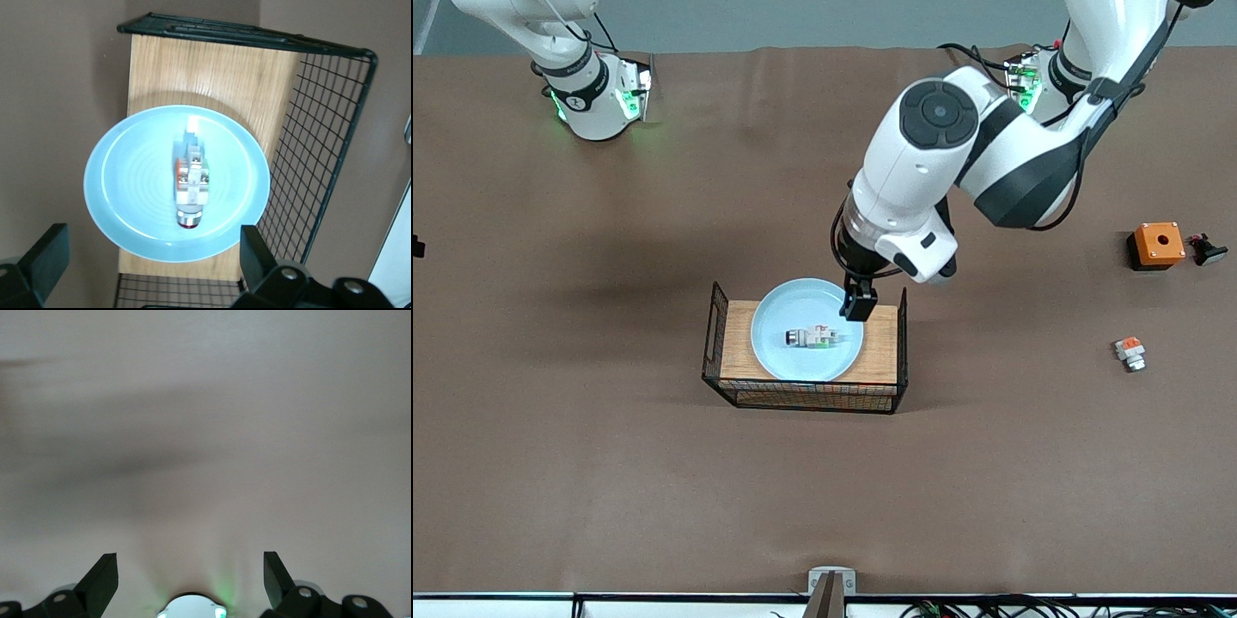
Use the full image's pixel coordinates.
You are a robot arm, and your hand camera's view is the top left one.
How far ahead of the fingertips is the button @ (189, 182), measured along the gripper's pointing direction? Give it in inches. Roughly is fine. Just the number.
4
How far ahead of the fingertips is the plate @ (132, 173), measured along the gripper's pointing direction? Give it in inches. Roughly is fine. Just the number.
6
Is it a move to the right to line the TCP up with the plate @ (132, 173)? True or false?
False.
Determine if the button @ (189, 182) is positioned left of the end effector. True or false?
False.
